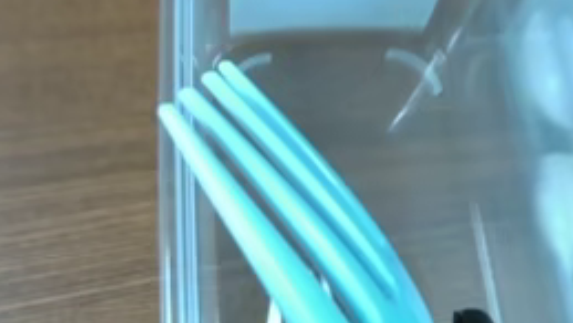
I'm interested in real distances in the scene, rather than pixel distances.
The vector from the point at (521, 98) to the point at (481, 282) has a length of 9.0 centimeters.
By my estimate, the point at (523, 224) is 31.2 centimeters from the camera.
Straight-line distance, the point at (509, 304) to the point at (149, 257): 14.8 centimeters.
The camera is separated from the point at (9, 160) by 31.2 centimeters.
